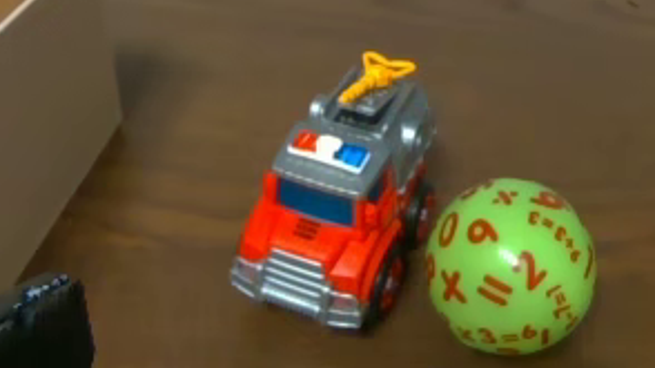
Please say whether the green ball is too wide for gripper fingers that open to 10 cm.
No
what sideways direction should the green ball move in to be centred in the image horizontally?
Left
